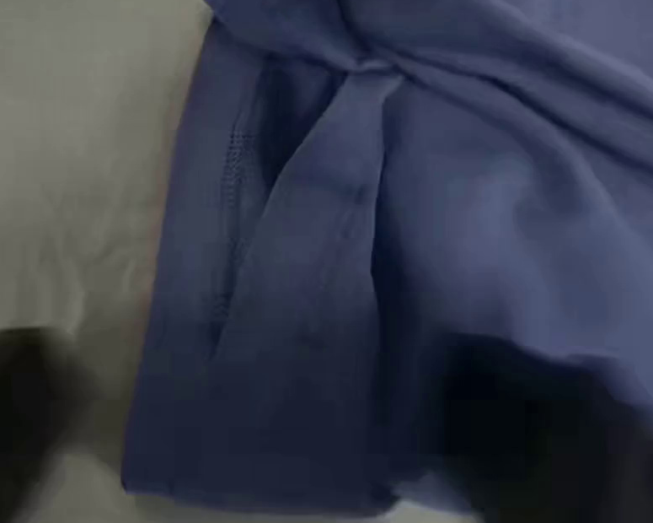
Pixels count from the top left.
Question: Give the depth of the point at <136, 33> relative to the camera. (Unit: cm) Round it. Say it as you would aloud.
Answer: eleven centimetres

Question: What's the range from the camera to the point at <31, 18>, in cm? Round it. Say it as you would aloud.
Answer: eleven centimetres

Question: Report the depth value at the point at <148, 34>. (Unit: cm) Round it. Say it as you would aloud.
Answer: twelve centimetres

